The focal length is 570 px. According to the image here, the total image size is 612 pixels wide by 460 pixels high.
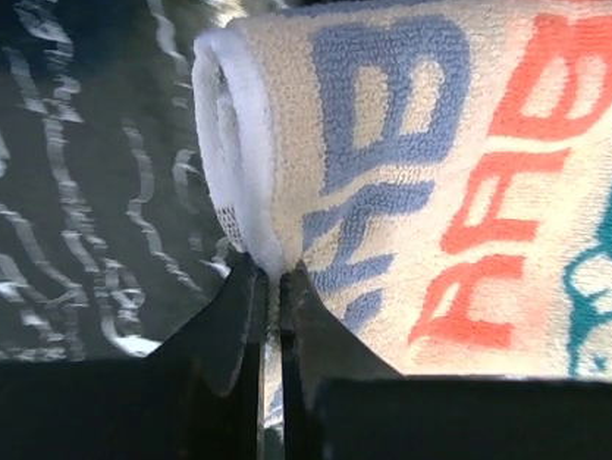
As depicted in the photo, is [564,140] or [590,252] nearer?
[564,140]

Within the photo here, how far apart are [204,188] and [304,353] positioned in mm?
151

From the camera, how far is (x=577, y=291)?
19.3 cm

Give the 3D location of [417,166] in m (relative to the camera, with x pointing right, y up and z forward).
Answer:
(0.027, 0.016, 0.141)

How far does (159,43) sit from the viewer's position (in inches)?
7.73

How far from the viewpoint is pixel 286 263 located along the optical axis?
134 millimetres

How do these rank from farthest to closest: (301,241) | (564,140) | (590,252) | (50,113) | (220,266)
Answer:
(220,266) > (50,113) > (590,252) > (564,140) > (301,241)

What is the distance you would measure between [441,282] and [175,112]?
4.43 inches

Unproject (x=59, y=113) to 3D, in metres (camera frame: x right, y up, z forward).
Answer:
(-0.095, 0.045, 0.214)

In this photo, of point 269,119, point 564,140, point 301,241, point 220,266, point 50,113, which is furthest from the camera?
point 220,266

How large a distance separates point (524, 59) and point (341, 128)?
0.172 ft

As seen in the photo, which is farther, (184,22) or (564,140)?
(184,22)

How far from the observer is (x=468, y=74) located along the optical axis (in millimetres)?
132

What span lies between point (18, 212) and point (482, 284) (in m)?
0.19

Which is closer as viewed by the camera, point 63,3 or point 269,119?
point 269,119

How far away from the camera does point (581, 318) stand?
19.9 centimetres

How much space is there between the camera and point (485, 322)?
0.19 meters

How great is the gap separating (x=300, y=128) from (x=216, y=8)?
0.09 m

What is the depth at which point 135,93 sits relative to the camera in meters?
0.21

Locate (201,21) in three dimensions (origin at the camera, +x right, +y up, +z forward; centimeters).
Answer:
(-3.6, 7.2, 19.1)

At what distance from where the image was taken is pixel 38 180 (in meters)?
0.23

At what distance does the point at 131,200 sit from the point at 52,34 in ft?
0.23

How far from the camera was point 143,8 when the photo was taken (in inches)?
7.49
